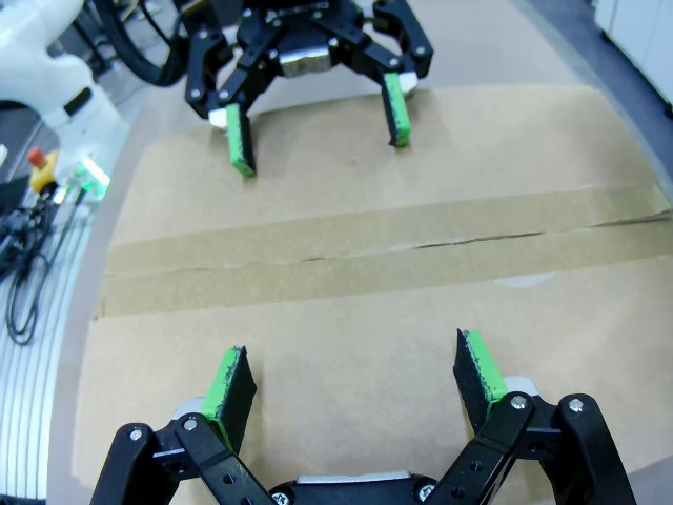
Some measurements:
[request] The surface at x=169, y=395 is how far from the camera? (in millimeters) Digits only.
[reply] 158
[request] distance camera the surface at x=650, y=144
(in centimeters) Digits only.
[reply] 128.4
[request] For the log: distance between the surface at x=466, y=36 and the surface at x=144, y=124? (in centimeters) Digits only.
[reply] 46.5
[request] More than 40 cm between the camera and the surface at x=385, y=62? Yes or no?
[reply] No.
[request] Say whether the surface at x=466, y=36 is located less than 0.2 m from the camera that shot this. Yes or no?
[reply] No.
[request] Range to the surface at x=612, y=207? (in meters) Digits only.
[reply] 0.169
